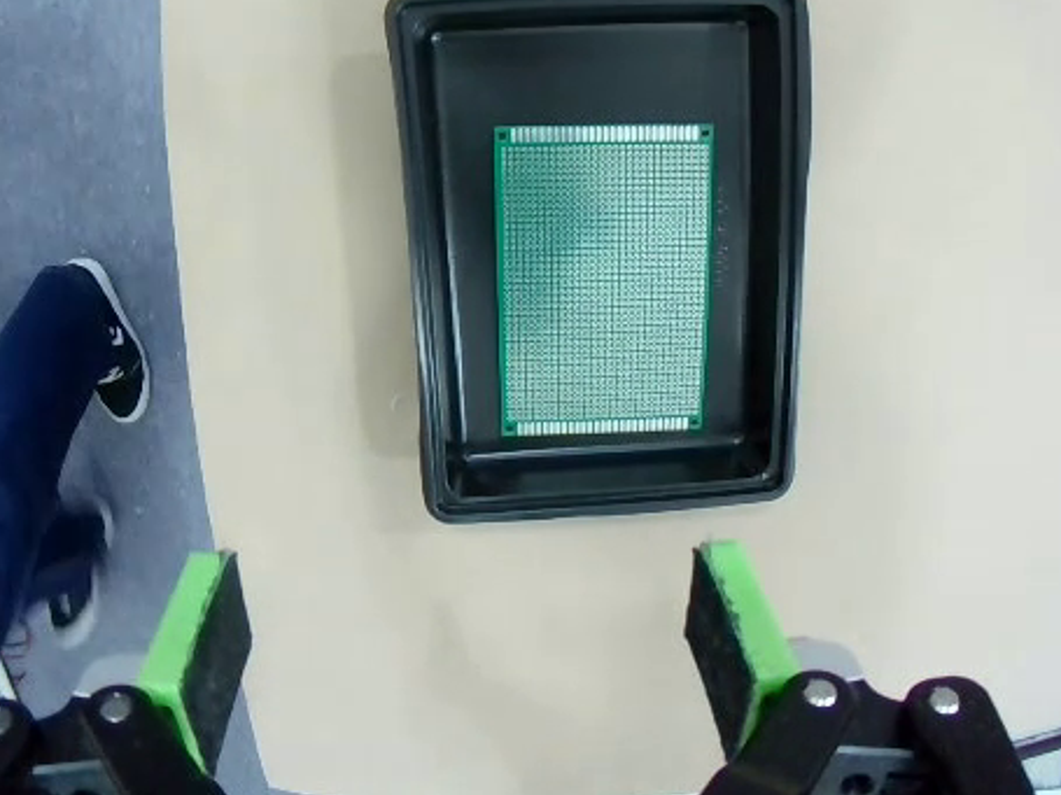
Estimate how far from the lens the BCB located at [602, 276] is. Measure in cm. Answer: 30.9
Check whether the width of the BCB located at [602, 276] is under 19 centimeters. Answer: Yes.
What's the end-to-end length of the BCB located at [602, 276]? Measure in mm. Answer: 119
